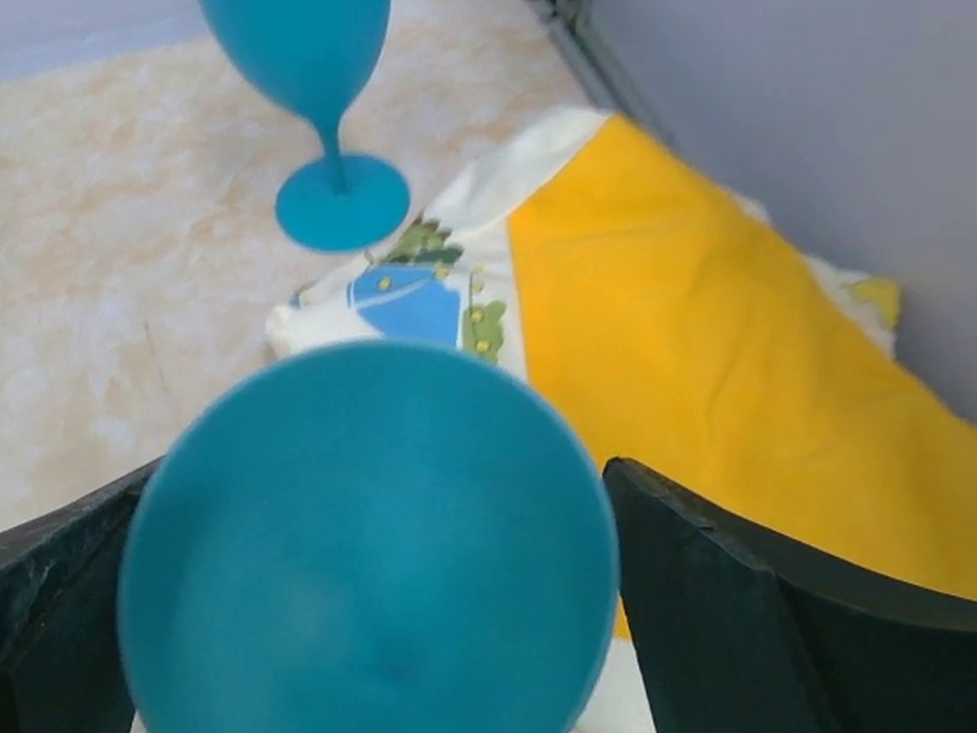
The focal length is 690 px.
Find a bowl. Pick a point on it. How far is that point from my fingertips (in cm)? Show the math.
Where the fingertips would meet: at (396, 475), depth ≈ 14.9 cm
Bowl: at (368, 594), depth ≈ 12.4 cm
Ahead = object depth - fingertip depth = 12.4 - 14.9 = -2.5 cm
Right of the fingertips ≈ -0.4 cm
Down from the fingertips ≈ 1.8 cm
Distance = √(ahead² + right² + down²) = √((-2.5)² + (-0.4)² + 1.8²) = 3.1 cm
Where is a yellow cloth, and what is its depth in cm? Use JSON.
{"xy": [689, 347], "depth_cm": 27.4}
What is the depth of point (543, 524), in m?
0.120
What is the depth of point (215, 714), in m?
0.107
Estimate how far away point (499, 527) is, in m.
0.124
